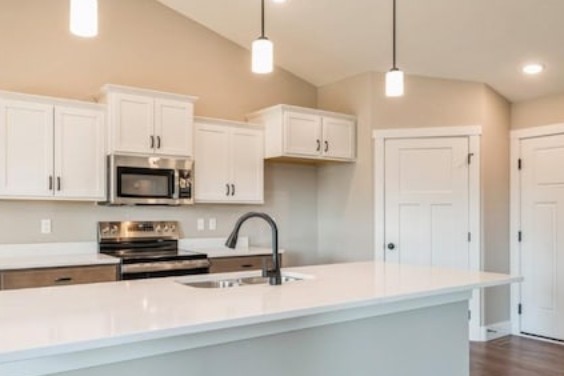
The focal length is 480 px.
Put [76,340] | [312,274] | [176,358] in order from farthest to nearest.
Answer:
[312,274]
[176,358]
[76,340]

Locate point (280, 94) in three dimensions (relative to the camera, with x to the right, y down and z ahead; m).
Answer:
(-0.03, -1.01, 5.28)

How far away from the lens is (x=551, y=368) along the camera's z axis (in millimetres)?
3931

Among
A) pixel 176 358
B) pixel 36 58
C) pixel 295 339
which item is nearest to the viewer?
pixel 176 358

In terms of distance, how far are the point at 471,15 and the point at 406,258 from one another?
2243mm

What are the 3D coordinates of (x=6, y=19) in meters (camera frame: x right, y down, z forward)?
(-2.17, -1.33, 3.68)

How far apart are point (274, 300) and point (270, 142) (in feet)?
9.75

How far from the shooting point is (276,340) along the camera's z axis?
206 centimetres

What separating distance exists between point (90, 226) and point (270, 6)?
2428 mm

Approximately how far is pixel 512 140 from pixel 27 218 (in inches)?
182

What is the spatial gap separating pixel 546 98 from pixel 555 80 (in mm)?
360

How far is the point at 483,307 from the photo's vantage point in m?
4.76

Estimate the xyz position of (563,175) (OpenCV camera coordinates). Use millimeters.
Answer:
(2590, -109, 4752)

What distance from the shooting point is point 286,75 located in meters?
5.33

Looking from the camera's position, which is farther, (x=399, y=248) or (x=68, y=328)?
(x=399, y=248)

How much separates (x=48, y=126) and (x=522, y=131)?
4398mm

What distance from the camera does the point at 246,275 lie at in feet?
8.63

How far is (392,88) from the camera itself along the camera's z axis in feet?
9.46

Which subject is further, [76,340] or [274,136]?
[274,136]

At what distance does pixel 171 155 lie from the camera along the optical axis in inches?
159

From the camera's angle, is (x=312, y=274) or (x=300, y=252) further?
(x=300, y=252)

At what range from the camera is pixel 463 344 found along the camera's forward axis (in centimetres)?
288

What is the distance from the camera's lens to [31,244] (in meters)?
3.68
